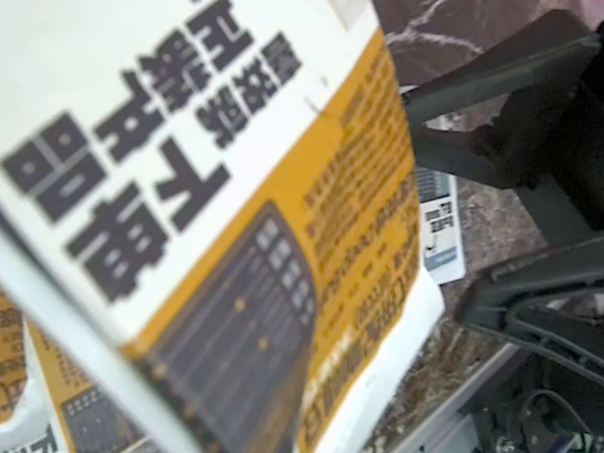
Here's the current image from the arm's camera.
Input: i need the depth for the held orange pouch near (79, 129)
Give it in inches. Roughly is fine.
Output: The depth is 3 in.
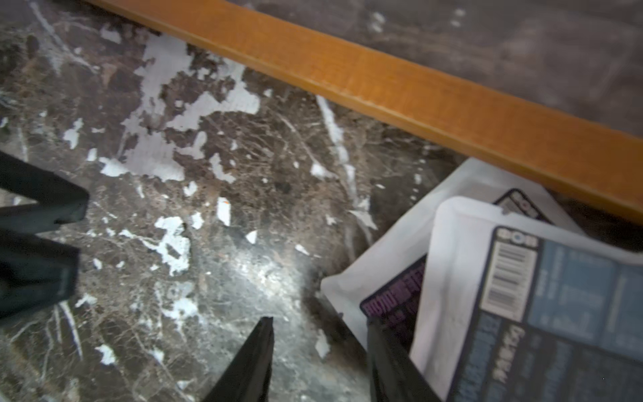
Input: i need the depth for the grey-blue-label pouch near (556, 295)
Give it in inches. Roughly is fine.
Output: The depth is 3 in.
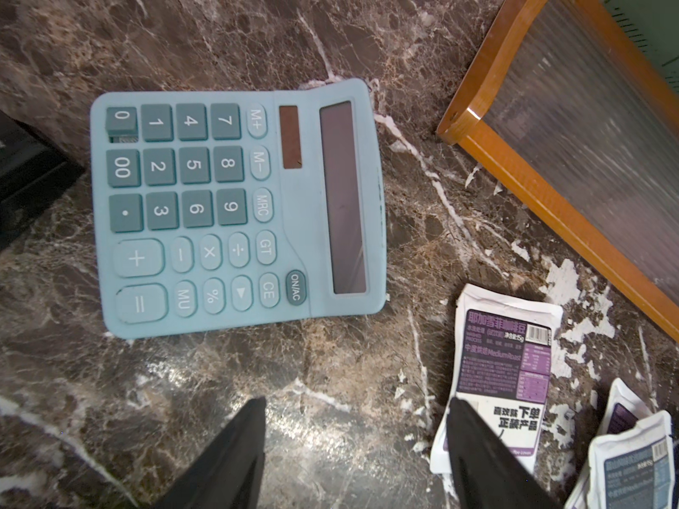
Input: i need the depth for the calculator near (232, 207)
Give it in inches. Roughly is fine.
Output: The depth is 6 in.
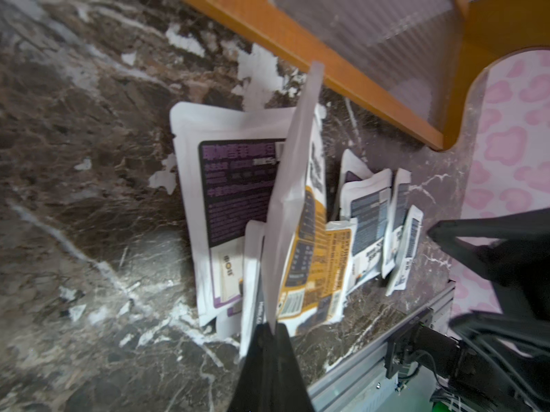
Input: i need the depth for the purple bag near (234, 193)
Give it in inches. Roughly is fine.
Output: The depth is 6 in.
